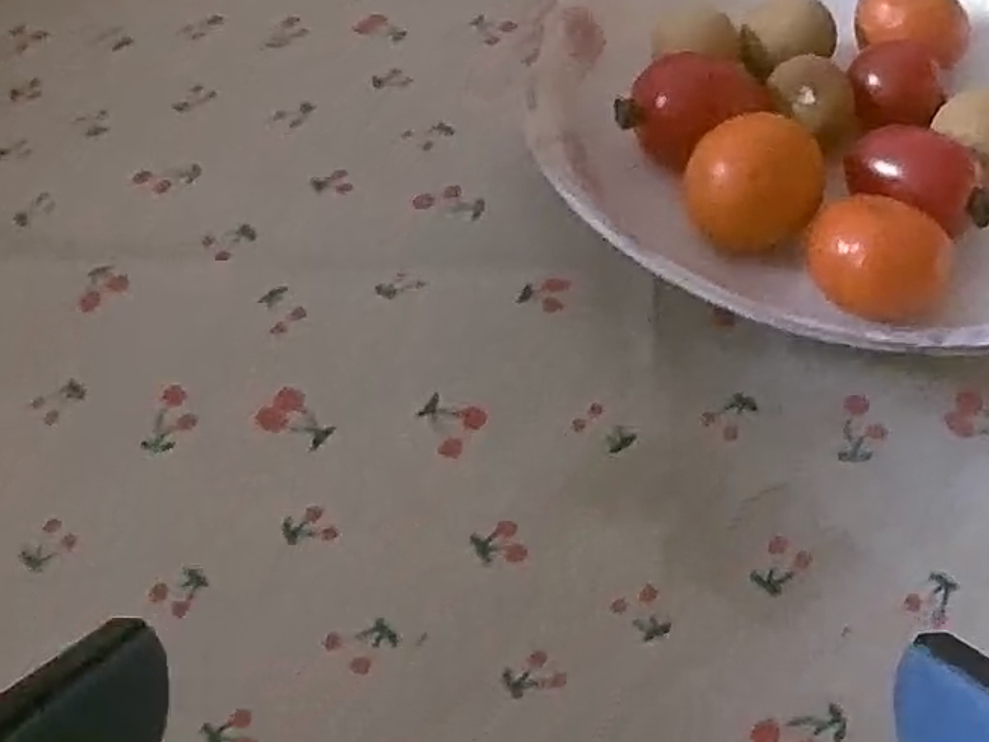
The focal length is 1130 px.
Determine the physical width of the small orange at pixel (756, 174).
3 centimetres

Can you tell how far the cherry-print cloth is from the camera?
28 centimetres

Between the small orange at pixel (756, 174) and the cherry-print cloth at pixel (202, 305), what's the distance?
14 centimetres

